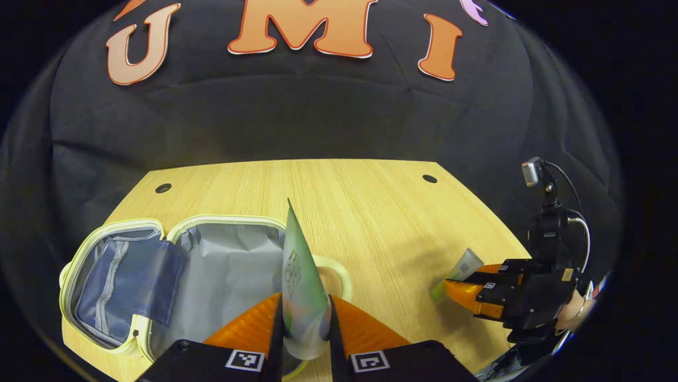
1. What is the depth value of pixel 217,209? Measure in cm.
41.5 centimetres.
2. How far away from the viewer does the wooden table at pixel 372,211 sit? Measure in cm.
48.6 centimetres.
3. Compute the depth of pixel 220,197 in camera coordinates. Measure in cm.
45.6 centimetres.
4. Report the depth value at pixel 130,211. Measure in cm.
33.2 centimetres.
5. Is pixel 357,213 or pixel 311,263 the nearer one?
Pixel 311,263.
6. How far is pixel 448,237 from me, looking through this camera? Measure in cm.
42.4 centimetres.
